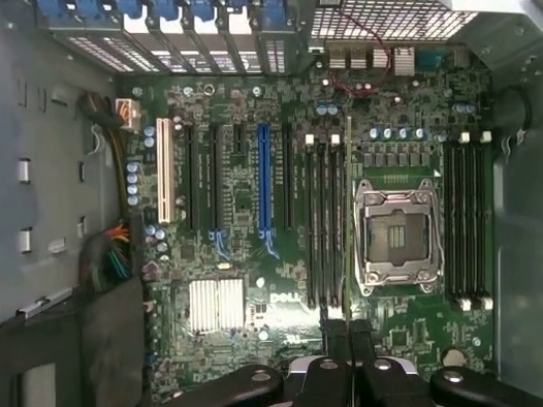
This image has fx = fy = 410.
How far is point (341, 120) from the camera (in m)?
0.359
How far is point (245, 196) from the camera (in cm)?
35.2
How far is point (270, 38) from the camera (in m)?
0.257
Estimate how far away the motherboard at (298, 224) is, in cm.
35.7
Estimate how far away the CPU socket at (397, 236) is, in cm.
36.2
